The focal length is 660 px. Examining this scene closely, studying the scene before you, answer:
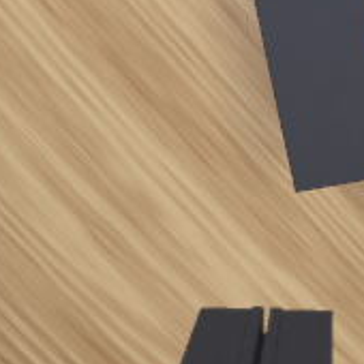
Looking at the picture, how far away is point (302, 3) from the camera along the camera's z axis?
0.260 meters

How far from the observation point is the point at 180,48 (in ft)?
1.122

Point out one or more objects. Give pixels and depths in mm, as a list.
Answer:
- box [326,80]: 268 mm

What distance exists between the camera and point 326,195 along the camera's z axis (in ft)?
1.149

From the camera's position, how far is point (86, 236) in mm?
393
